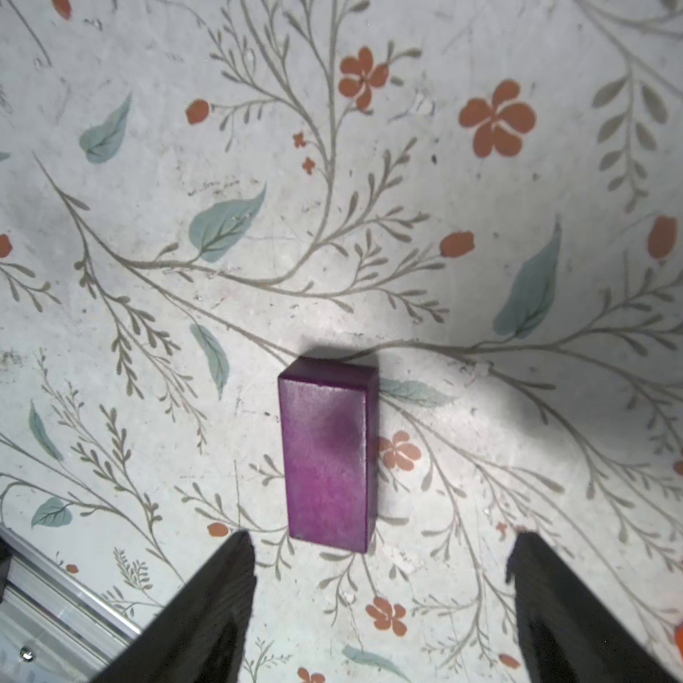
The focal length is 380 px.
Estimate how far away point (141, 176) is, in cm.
12.1
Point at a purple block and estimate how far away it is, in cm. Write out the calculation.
Location: (329, 458)
Opposite edges: (327, 546), (329, 359)
Span in the image = sqrt((329 - 327)**2 + (546 - 359)**2) = 187 px
Actual span ~ 6.0 cm
Depth = focal length * actual span / span in the image = 380 * 6.0 / 187 = 12.2 cm
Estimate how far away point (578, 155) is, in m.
0.092
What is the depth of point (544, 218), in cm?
9.8
